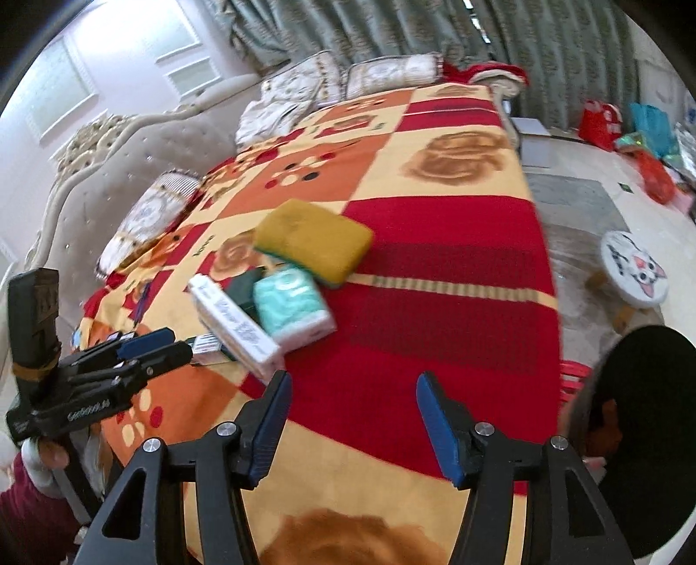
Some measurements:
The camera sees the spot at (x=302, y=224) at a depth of 23.3 cm.
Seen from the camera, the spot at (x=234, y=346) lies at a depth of 19.3 cm.
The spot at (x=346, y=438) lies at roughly 16.4 cm from the camera.
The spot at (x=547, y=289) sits 17.1 cm from the camera.
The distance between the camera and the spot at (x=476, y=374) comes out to 15.9 cm.
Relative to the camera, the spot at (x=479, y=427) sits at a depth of 7.5 cm.
